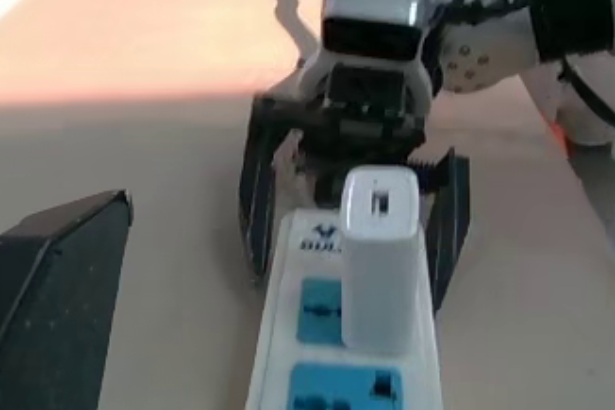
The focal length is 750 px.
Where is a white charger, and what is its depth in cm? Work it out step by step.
Position in the image: (382, 197)
Opposite edges: (380, 167), (380, 352)
Size in pixels = 352 - 167 = 185 px
True size ≈ 5.6 cm
Depth = focal length × true size / size in pixels = 750 × 5.6 / 185 = 22.7 cm
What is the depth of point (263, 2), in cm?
62.5
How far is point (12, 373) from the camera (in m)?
0.066
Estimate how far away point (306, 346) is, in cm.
23.0
